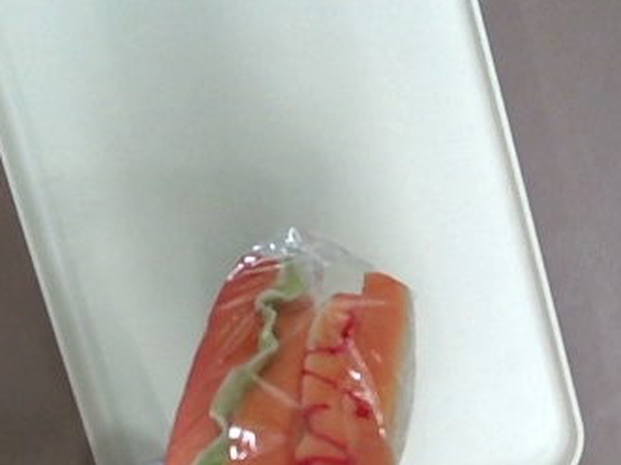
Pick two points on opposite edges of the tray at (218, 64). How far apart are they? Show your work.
Real span ≈ 26.7 cm
Opposite edges: (33, 253), (509, 133)
Span in pixels = √((509 − 33)² + (253 − 133)²) = 491 px
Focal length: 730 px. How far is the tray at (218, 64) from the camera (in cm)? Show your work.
Depth = focal length × real span / span in pixels = 730 × 26.7 / 491 = 39.7 cm
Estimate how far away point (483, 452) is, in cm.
38.5
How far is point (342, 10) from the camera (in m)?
0.366
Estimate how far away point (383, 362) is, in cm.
16.0
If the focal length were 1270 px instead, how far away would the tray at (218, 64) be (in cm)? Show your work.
Depth = focal length × real span / span in pixels = 1270 × 26.7 / 491 = 69.1 cm
